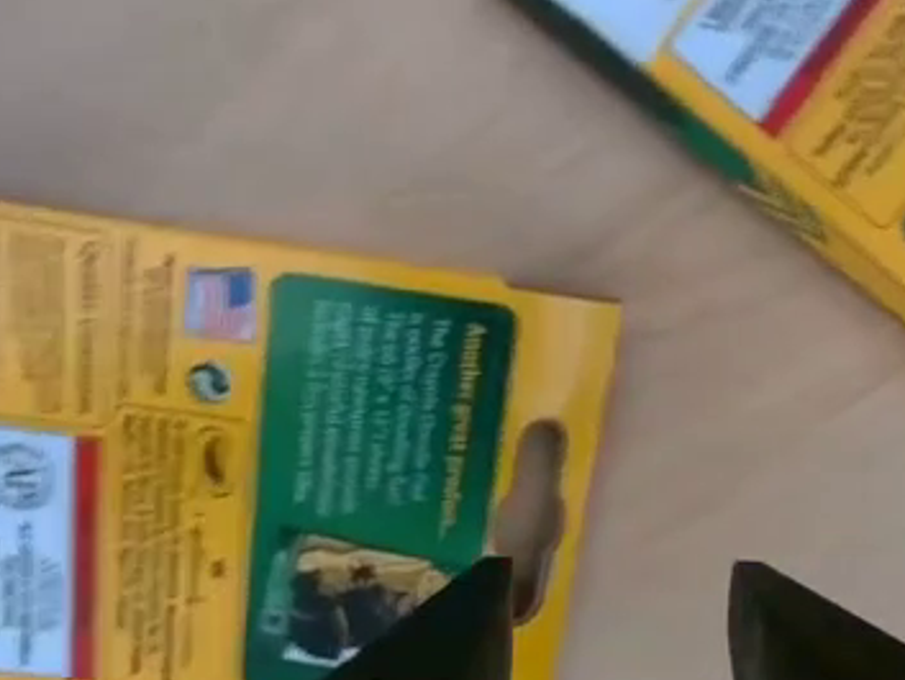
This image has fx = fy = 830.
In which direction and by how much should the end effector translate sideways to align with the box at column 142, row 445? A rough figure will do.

About 0.06 metres left.

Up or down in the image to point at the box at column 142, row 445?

Direction: up.

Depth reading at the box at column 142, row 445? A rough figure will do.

Its depth is about 0.11 metres.

